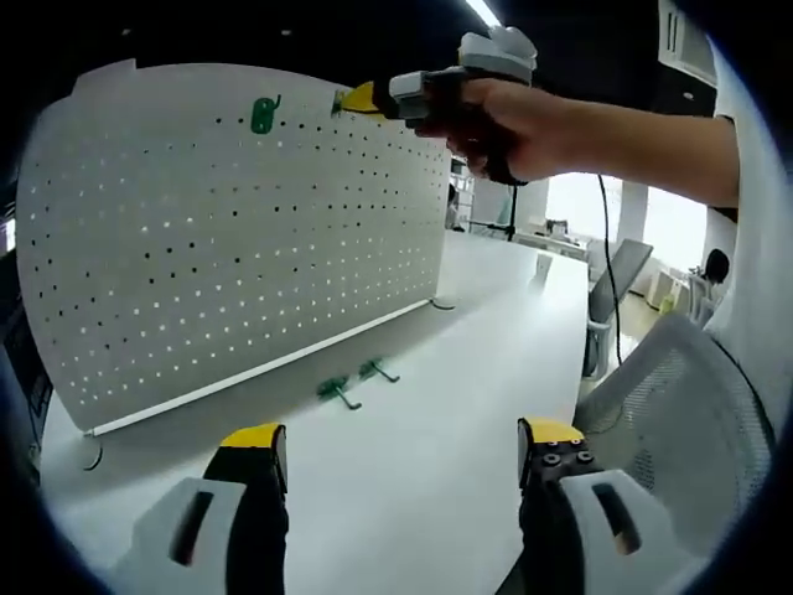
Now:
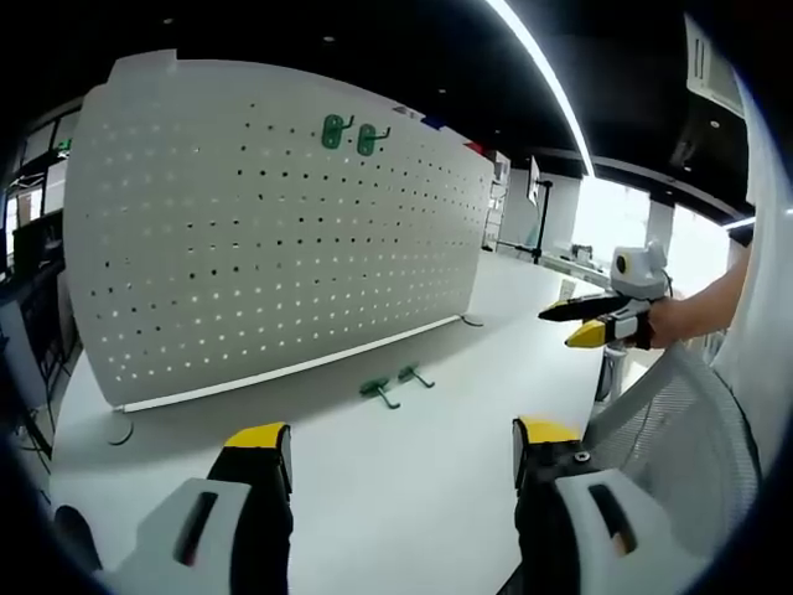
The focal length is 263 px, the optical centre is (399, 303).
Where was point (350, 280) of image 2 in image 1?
[313, 270]
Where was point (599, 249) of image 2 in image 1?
[574, 223]
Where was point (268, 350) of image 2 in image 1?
[236, 350]
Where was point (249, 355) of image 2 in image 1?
[217, 358]
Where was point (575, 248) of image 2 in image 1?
[550, 223]
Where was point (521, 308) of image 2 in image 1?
[494, 286]
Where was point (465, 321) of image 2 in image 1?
[434, 305]
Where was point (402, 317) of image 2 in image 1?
[372, 304]
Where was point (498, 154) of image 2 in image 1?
hidden
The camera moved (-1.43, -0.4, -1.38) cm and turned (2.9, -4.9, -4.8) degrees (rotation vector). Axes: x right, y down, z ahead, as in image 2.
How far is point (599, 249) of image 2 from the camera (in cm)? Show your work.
In image 1: (574, 223)
Lens distortion: too large to triangulate
Estimated depth ≈ 398.9 cm
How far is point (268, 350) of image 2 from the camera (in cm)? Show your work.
In image 1: (236, 350)
Lens distortion: too large to triangulate
Estimated depth ≈ 30.2 cm
